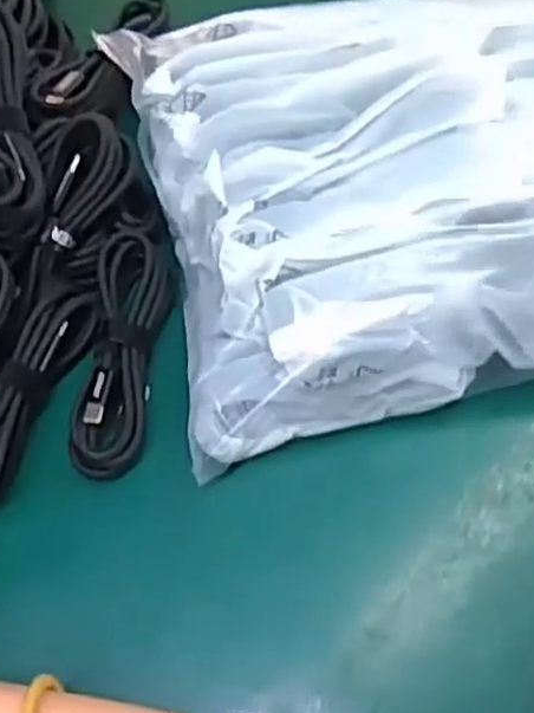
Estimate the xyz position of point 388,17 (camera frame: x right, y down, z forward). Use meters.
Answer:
(0.052, -0.150, 0.387)

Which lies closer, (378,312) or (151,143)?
(378,312)

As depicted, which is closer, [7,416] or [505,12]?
[7,416]

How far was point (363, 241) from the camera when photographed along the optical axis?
1.066ft

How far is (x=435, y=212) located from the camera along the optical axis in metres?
0.33

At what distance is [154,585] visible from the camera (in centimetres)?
35.9

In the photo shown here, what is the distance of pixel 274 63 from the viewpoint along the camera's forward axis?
37.4cm

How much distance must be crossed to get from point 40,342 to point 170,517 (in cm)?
10.0

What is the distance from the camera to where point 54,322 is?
34.8cm

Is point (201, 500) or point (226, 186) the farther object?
point (201, 500)

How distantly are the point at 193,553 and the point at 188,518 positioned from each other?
17mm

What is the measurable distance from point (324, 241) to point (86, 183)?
112 mm

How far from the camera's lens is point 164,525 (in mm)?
367

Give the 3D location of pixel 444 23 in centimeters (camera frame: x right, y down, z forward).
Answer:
(7.5, -14.3, 38.1)

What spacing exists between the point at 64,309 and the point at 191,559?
5.06 inches

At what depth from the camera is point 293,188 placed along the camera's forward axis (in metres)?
0.34

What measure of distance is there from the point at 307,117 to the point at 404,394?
12.5cm

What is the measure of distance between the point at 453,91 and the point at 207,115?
3.99 inches

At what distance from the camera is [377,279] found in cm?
31.9

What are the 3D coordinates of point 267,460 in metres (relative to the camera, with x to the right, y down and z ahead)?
(0.000, 0.050, 0.386)

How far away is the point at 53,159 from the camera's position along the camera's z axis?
35.4cm
